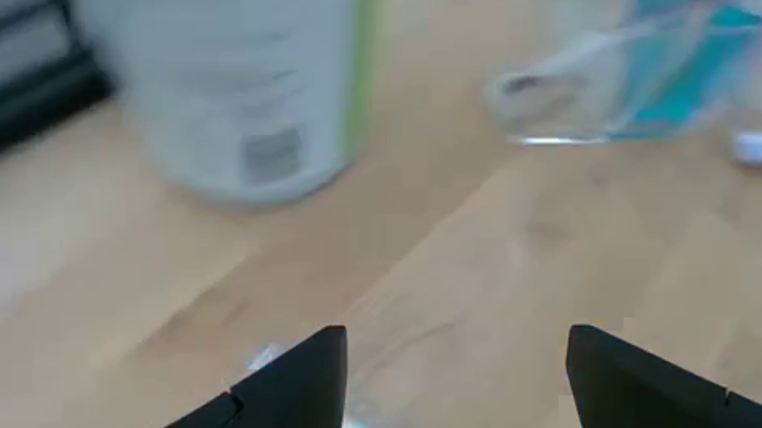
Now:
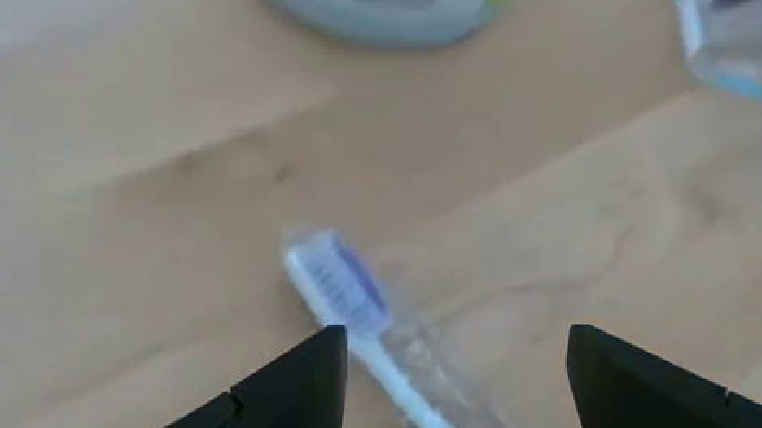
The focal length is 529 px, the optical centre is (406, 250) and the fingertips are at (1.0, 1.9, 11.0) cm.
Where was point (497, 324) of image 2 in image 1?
[406, 368]
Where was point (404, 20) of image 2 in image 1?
[286, 186]
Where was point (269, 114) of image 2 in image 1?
[218, 275]
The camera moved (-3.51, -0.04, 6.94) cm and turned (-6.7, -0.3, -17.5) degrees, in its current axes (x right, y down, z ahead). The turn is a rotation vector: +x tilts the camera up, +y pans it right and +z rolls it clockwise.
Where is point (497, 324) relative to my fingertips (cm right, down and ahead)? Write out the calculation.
Match in image 1: (406, 368)
Lens distortion: small
With the camera's turn undone = (406, 368) rotated by (6.7, 0.3, 17.5) degrees = (383, 300)
Parallax in x = 383 - 497 = -114 px
Pixels from centre = 383 - 406 = -23 px
Depth = (focal length * move right - pixels from centre * move ahead) / parallax = (529 * (-3.51) - (-23) * 6.94) / (-114) = (-1856.79 - (-159.62)) / (-114) = -1697.17 / (-114) = 14.9 cm
Right of the camera = (x - centre x) * depth / focal length = (497 - 406) * 14.9 / 529 = 2.6 cm
Down from the camera = (y - centre y) * depth / focal length = (324 - 250) * 14.9 / 529 = 2.1 cm
Offset = (right, down, depth) - fingertips = (2.6, 2.1, 14.9) - (1.0, 1.9, 11.0) = (1.6, 0.2, 3.9) cm
Between the fingers? no
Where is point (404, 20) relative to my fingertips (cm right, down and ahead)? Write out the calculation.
Match in image 1: (286, 186)
Lens distortion: small
With the camera's turn undone = (286, 186) rotated by (6.7, 0.3, 17.5) degrees = (321, 89)
Parallax in x = 321 - 404 = -83 px
Pixels from centre = 321 - 406 = -85 px
Depth = (focal length * move right - pixels from centre * move ahead) / parallax = (529 * (-3.51) - (-85) * 6.94) / (-83) = (-1856.79 - (-589.9)) / (-83) = -1266.89 / (-83) = 15.3 cm
Right of the camera = (x - centre x) * depth / focal length = (404 - 406) * 15.3 / 529 = -0.1 cm
Down from the camera = (y - centre y) * depth / focal length = (20 - 250) * 15.3 / 529 = -6.7 cm
Offset = (right, down, depth) - fingertips = (-0.1, -6.7, 15.3) - (1.0, 1.9, 11.0) = (-1.1, -8.6, 4.3) cm
Between the fingers? no
